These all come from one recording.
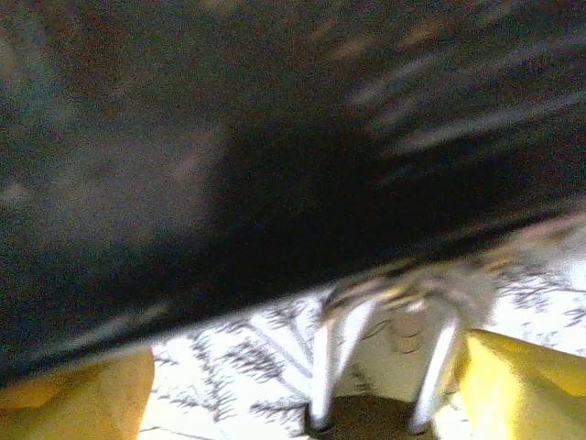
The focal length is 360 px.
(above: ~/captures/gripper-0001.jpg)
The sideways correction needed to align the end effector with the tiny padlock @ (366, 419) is 1.7 cm to the right.
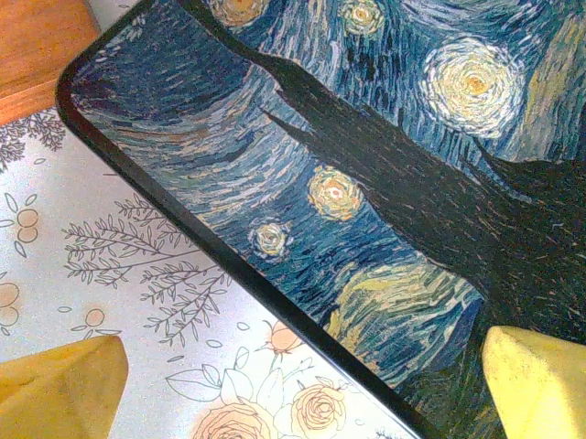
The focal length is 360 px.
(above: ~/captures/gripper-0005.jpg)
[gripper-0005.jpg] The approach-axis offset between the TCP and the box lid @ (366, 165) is 2.7 cm.
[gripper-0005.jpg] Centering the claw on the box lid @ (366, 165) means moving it 1.8 cm to the right and 4.2 cm up.
